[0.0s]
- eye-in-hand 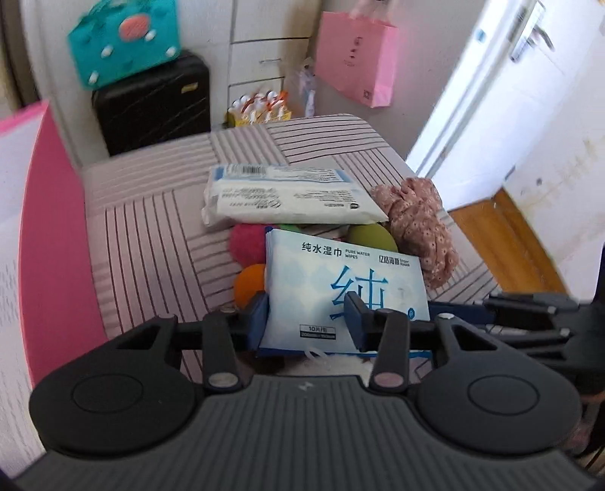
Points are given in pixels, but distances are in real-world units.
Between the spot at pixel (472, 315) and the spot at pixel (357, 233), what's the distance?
0.110 m.
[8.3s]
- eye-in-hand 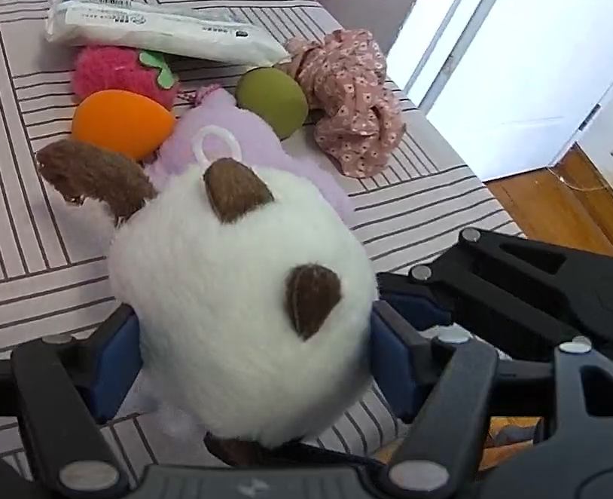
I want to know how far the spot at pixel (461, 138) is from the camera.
1.185 m.
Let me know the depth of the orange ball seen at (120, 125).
0.247 m.
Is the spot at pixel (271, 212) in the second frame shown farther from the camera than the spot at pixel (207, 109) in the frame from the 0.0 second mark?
Nope.
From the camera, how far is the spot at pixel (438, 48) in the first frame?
0.532 m.
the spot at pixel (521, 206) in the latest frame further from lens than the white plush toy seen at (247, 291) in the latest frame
Yep.
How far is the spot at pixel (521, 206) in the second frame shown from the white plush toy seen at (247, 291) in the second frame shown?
1.499 m.
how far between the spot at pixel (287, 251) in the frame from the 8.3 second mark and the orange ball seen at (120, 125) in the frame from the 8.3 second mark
0.151 m.
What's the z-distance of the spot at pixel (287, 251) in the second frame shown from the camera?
0.133 m.
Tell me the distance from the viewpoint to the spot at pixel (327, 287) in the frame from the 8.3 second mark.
0.129 m.
